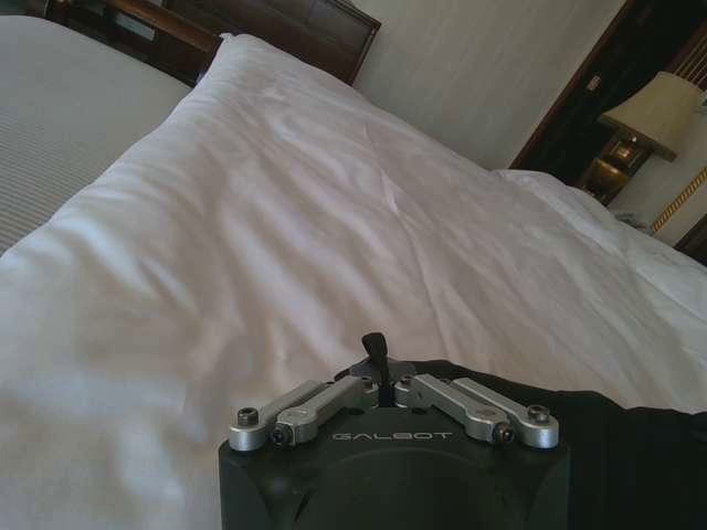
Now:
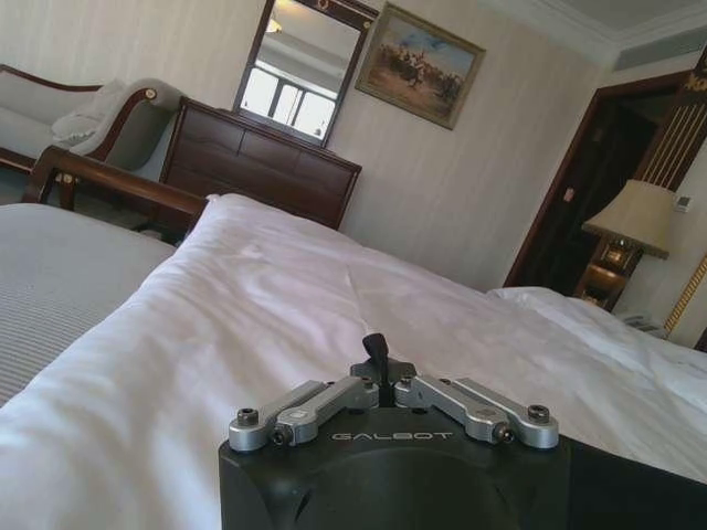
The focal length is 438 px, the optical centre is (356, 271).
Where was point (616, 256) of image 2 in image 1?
[625, 153]
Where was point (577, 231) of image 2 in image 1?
[592, 122]
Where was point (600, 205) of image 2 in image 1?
[623, 97]
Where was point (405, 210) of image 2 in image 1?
[420, 79]
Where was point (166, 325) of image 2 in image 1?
[211, 143]
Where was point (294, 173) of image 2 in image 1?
[307, 22]
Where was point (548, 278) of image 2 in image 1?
[552, 170]
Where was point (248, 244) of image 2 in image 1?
[269, 87]
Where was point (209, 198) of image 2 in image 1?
[223, 36]
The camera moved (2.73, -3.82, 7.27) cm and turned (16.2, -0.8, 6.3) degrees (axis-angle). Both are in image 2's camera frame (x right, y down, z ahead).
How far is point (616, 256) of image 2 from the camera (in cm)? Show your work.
In image 1: (625, 153)
Lens distortion: small
Corrected for the turn = (625, 153) rotated by (-16.2, 0.8, -6.3) degrees = (614, 251)
Shift in y = 251 - 256 = -5 px, too small to triangulate
Depth by eye ≈ 232.0 cm
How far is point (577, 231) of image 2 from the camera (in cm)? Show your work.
In image 1: (592, 122)
Lens distortion: small
Corrected for the turn = (592, 122) rotated by (-16.2, 0.8, -6.3) degrees = (575, 227)
Shift in y = 227 - 231 = -4 px, too small to triangulate
Depth by eye ≈ 341.3 cm
